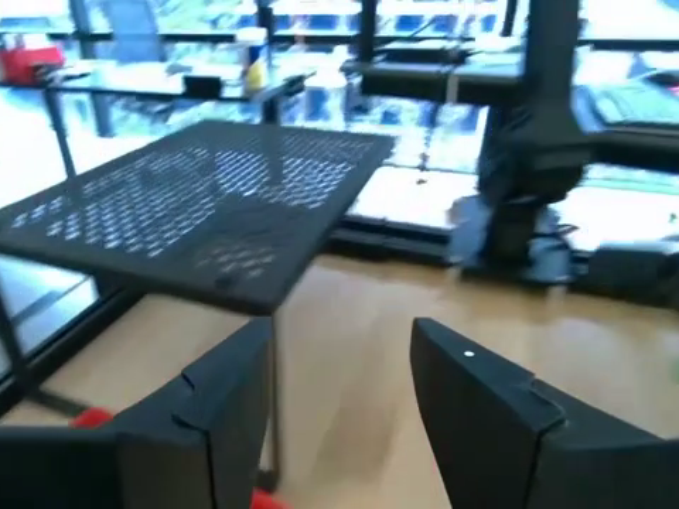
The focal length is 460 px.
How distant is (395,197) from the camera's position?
70.0 cm

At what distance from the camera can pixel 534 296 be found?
0.51m

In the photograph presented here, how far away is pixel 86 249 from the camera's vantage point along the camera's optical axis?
256 mm

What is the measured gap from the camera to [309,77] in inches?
82.68

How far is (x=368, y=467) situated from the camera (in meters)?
0.32

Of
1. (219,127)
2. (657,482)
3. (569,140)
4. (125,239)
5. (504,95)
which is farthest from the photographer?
(504,95)

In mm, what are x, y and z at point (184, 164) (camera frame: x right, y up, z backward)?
(-136, 79, -393)

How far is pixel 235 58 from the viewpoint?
1805 mm

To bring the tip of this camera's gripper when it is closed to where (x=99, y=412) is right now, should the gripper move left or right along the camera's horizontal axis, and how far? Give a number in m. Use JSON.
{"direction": "left", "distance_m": 0.152}

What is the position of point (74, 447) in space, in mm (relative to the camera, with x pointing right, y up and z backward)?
(-20, -15, -33)

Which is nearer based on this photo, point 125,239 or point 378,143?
point 125,239

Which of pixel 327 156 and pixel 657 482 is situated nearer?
pixel 657 482

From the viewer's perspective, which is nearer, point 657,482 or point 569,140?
point 657,482

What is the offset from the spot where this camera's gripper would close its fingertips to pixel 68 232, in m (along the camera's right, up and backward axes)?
(-0.172, 0.034, -0.165)

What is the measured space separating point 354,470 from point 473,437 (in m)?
0.26

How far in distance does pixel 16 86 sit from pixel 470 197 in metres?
2.32

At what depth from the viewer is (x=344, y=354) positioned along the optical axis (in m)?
0.42

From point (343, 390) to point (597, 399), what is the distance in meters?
0.20

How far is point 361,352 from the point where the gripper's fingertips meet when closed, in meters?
0.32

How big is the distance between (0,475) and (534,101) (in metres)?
0.50

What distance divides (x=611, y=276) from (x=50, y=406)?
1.788 feet

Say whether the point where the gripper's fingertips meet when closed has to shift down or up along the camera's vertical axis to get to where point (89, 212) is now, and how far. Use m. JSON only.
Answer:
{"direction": "up", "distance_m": 0.049}

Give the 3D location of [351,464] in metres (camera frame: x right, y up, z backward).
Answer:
(0.008, -0.145, -0.317)

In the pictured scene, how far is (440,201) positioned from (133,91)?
1673 mm

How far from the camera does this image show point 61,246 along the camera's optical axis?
0.848 ft

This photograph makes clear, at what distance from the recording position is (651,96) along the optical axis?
0.97 metres

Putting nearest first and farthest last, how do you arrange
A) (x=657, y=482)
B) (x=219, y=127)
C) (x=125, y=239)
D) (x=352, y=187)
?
(x=657, y=482)
(x=125, y=239)
(x=352, y=187)
(x=219, y=127)
